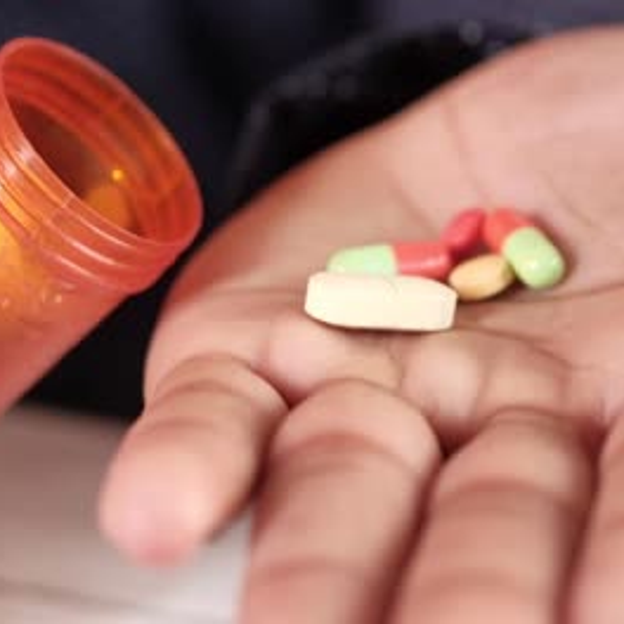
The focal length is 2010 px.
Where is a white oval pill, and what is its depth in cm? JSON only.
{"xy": [379, 301], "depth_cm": 23.4}
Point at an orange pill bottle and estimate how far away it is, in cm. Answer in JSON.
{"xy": [24, 223], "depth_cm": 22.9}
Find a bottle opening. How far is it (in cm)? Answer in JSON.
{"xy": [76, 164], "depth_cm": 25.4}
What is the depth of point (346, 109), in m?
0.310
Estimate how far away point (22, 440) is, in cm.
31.3
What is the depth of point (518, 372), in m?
0.224
